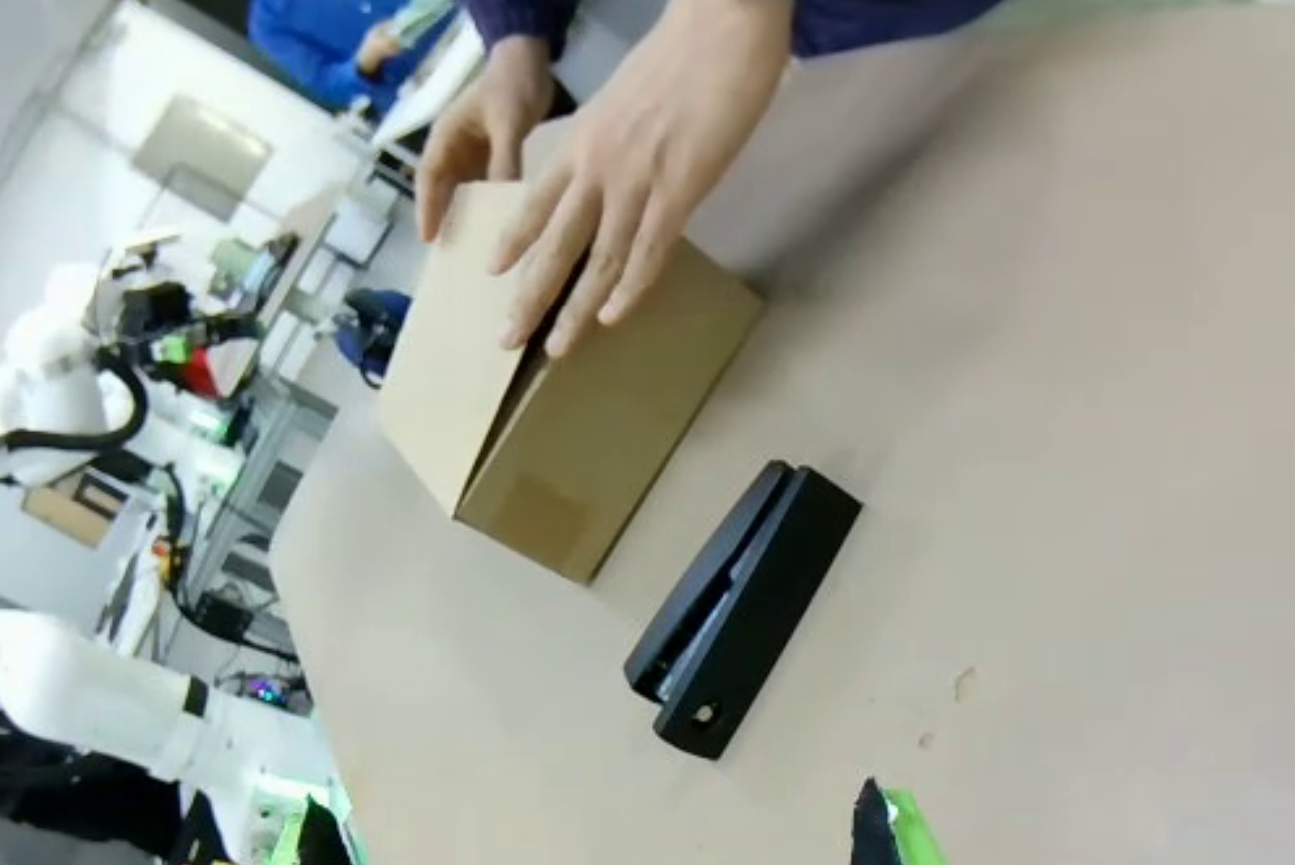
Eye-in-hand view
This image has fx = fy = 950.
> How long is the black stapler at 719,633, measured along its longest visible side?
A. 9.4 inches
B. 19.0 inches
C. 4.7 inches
C
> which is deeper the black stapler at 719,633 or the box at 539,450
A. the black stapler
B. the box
B
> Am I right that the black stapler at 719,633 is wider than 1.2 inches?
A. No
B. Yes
B
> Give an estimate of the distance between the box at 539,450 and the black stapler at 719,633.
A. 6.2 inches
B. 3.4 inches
A
